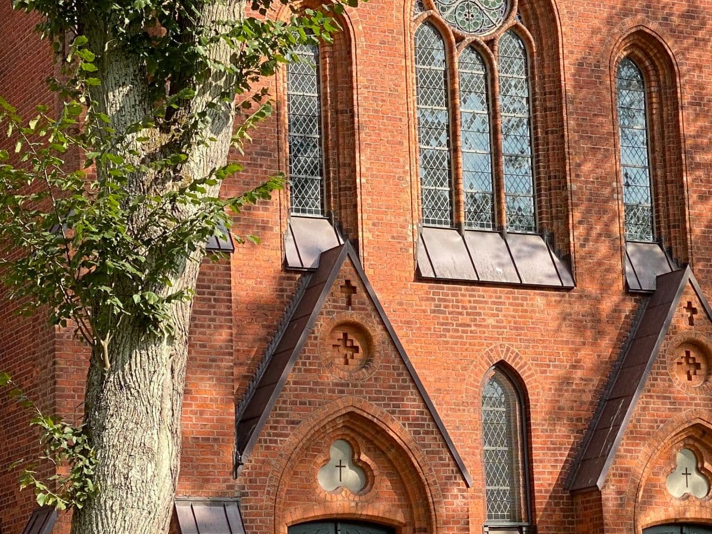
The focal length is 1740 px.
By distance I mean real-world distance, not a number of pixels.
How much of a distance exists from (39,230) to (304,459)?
7.12 m

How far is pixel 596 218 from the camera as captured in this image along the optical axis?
20318 millimetres

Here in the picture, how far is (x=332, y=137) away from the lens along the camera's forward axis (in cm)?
1934

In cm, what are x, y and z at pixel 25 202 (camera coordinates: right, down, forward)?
(-237, -47, 1250)

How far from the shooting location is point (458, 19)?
66.8 feet

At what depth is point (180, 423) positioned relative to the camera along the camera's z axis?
1355 centimetres

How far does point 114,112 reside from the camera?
39.1ft

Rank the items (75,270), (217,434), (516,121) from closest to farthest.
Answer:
1. (75,270)
2. (217,434)
3. (516,121)

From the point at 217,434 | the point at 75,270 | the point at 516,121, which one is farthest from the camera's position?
the point at 516,121

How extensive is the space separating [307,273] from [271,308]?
1.83 ft

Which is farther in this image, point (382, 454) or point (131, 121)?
point (382, 454)

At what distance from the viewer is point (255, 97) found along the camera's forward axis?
40.2 ft

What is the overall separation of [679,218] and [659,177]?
0.57 m

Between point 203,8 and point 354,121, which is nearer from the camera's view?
point 203,8

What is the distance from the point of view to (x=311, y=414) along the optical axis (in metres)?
17.9

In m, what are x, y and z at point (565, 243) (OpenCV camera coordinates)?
(2.42, -0.27, 20.17)

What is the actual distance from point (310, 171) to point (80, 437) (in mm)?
8387

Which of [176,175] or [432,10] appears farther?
[432,10]

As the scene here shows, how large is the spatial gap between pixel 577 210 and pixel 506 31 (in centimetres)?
229

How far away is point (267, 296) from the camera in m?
18.5

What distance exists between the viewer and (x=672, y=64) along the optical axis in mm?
21103

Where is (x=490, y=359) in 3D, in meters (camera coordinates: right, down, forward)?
(1.49, 1.03, 19.44)

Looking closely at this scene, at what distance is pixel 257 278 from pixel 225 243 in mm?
1063
